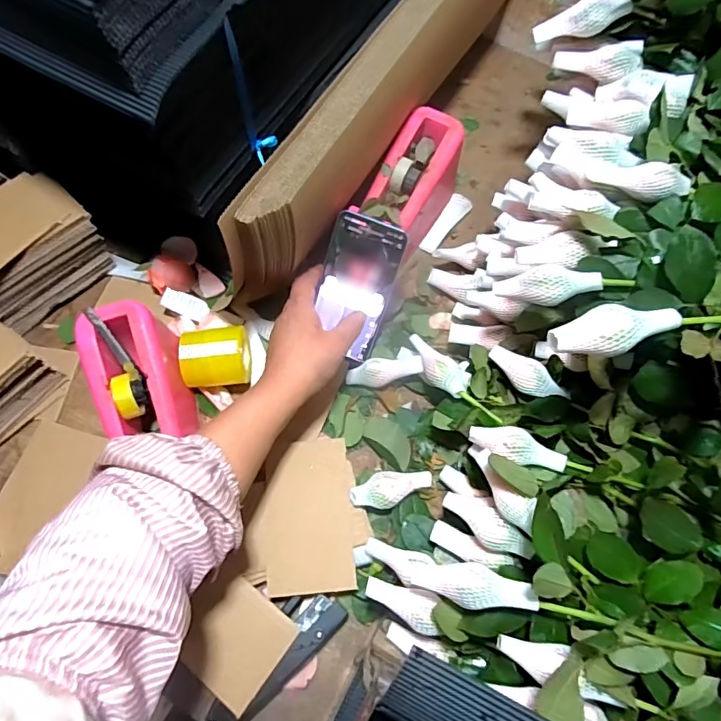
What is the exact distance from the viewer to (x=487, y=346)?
0.502 metres

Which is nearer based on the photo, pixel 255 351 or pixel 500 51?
pixel 255 351

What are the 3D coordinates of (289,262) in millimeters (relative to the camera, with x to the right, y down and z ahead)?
(-66, -92, 469)

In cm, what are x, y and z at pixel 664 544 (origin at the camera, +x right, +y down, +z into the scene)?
(21.6, 13.1, 35.8)

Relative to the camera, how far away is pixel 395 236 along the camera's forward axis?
0.492 meters

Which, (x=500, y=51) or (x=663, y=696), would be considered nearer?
(x=663, y=696)

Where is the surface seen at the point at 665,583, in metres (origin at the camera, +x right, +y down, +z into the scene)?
(0.216, 0.158, 0.357)

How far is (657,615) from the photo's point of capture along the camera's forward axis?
35.1cm

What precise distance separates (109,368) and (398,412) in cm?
28.1

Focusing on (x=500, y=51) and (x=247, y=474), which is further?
(x=500, y=51)

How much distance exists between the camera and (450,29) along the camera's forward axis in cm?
54.6

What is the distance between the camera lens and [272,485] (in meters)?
0.484

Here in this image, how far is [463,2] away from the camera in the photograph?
53.6 cm

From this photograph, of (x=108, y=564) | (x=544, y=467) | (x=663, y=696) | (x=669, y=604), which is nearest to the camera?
(x=108, y=564)

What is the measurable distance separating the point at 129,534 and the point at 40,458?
269mm

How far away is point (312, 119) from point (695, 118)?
34.1 cm

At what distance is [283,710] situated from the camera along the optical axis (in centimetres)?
43.8

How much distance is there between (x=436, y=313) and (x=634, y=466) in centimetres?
25.1

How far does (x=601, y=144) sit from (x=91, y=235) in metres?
0.505

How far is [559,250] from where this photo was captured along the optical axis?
16.56 inches

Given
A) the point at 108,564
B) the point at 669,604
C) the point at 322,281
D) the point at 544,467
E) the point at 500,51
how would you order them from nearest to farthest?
1. the point at 108,564
2. the point at 669,604
3. the point at 544,467
4. the point at 322,281
5. the point at 500,51

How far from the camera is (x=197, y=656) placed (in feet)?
1.391

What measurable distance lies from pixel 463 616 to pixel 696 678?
14.9 centimetres
